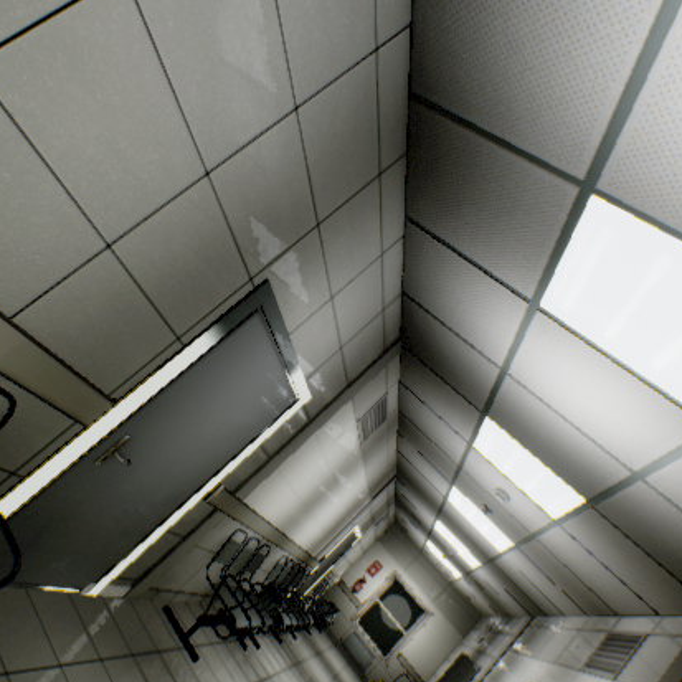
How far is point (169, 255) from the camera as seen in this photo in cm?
219

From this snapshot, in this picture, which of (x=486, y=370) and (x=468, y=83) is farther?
(x=486, y=370)

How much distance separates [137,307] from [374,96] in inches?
59.5

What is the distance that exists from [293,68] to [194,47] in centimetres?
49

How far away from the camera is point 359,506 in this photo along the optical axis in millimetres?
10060

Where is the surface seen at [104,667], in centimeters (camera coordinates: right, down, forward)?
(-151, 204, 345)

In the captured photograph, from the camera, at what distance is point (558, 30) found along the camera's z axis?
1.87 meters

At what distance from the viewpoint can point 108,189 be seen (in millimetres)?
1738

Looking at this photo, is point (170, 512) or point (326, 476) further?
point (326, 476)

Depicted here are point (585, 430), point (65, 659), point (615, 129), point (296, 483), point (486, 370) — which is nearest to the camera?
point (615, 129)

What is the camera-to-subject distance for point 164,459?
11.1 feet

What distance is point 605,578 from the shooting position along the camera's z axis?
5.65 metres

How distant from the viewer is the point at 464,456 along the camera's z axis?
641 centimetres

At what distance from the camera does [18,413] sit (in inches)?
85.3

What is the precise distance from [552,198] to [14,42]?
222 centimetres

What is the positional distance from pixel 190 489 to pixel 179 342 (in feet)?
5.74

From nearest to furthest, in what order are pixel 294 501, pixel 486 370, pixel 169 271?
pixel 169 271 → pixel 486 370 → pixel 294 501

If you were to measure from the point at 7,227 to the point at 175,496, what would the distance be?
2.77 m

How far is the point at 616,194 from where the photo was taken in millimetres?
2228

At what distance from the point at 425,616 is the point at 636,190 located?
15233 mm

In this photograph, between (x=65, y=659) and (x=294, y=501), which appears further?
(x=294, y=501)

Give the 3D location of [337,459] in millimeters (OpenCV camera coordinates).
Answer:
(-84, 1406, 6704)

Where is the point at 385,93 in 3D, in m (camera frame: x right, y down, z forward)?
(0.22, -1.23, 2.54)
